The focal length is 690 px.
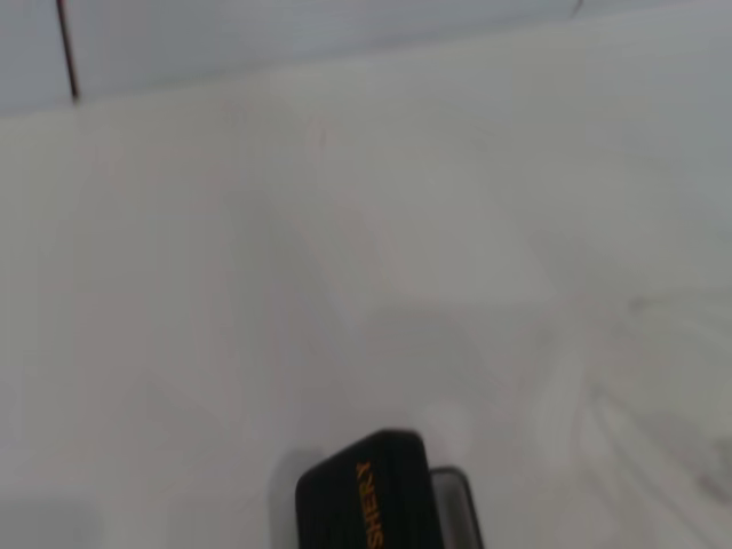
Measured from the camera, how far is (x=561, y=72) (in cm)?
54.3

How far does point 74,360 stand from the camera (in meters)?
0.334

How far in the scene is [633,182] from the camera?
48.7 centimetres

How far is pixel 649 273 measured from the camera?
44.1 centimetres

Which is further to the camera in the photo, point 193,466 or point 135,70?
point 135,70

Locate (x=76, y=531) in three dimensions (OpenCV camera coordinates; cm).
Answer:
(-11.8, 10.6, 29.4)

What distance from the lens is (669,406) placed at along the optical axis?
387 mm

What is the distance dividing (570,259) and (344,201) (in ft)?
0.473

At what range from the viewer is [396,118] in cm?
47.3

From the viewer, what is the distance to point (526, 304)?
0.406 metres

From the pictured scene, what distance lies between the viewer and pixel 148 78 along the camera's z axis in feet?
1.446

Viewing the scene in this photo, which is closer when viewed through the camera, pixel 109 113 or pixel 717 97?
pixel 109 113

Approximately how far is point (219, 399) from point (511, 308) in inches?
6.86

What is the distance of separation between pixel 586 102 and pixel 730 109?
0.132 metres

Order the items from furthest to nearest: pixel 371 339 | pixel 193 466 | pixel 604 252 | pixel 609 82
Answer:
1. pixel 609 82
2. pixel 604 252
3. pixel 371 339
4. pixel 193 466

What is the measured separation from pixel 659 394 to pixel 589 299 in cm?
6.6

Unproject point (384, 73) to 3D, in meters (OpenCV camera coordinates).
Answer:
(0.019, -0.145, 0.497)

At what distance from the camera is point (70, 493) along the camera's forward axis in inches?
11.88

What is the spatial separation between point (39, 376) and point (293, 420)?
0.392 feet

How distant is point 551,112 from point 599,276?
0.145m

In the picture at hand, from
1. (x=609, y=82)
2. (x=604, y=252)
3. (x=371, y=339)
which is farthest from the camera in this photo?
(x=609, y=82)

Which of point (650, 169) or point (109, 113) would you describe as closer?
point (109, 113)

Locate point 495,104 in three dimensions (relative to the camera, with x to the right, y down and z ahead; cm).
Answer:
(9.9, -12.5, 50.4)
